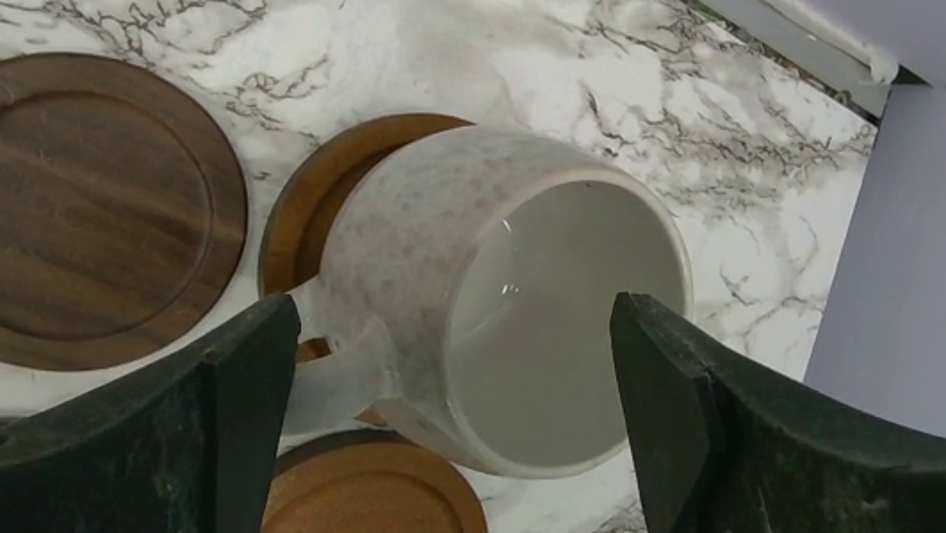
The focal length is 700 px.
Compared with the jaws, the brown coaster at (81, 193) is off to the left.
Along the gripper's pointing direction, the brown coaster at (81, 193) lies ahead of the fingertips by 5.1 centimeters.
